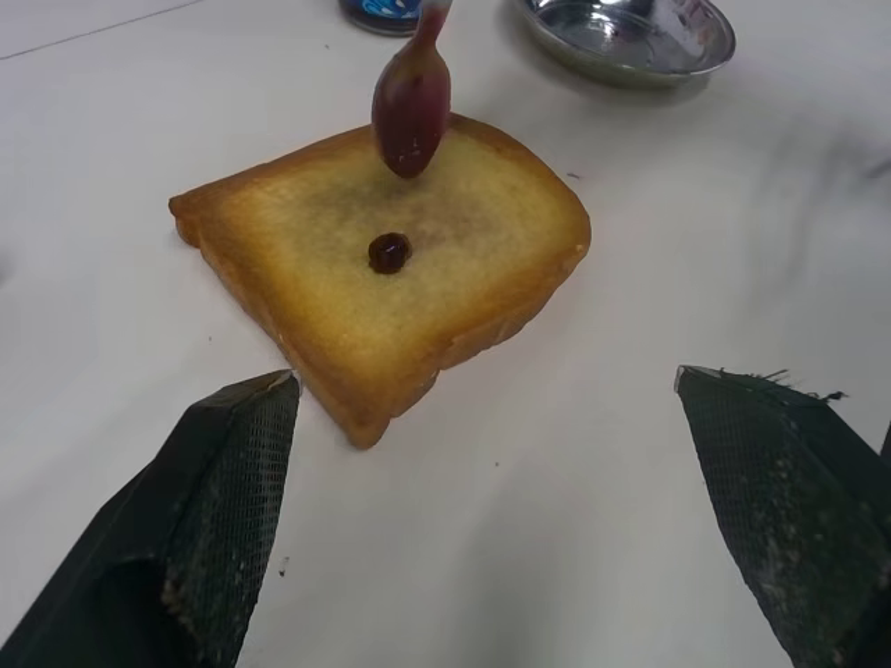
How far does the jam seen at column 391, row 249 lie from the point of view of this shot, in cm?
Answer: 18.6 cm.
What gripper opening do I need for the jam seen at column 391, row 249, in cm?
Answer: 1.5 cm.
